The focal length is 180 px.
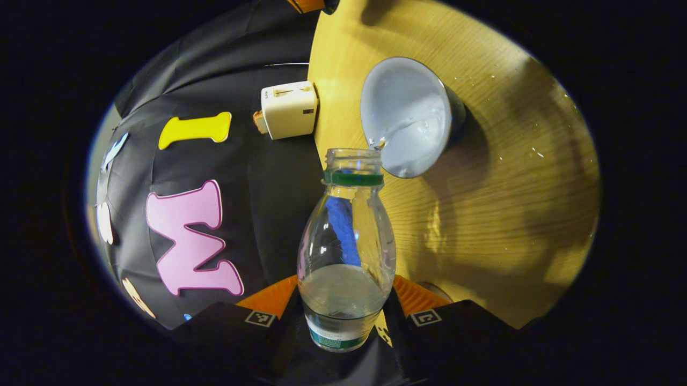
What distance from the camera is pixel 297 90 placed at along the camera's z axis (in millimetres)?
387

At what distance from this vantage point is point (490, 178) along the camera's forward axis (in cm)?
9.4

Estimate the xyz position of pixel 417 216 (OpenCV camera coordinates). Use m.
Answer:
(0.090, 0.029, 0.192)

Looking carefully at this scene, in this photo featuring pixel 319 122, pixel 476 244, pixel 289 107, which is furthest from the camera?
pixel 319 122

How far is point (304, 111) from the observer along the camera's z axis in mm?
425

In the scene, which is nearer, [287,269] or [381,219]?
[381,219]

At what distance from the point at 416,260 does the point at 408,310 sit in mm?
157

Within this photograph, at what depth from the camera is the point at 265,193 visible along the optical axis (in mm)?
460

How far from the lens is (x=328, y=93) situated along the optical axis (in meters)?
0.350

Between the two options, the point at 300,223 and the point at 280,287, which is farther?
the point at 300,223

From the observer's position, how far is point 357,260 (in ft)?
0.262

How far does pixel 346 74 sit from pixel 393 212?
0.291 meters

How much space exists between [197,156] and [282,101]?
34.5 centimetres

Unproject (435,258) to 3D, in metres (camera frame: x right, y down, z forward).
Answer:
(0.110, 0.086, 0.170)

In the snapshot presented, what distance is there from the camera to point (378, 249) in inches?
3.25

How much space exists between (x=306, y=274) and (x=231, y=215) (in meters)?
0.427

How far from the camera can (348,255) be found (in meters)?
0.080
